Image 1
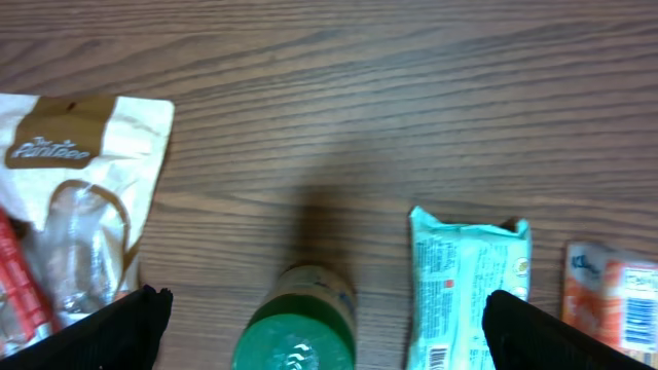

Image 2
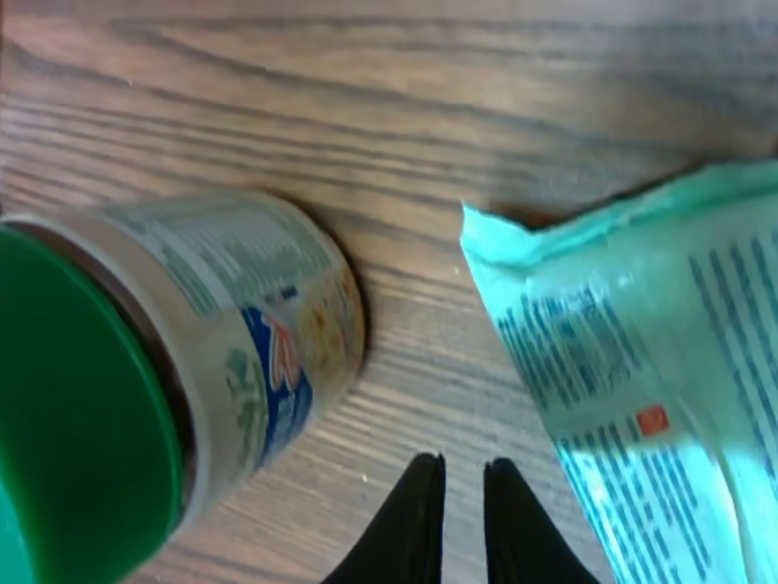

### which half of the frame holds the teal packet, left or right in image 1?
right

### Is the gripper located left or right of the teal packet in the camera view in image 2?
left

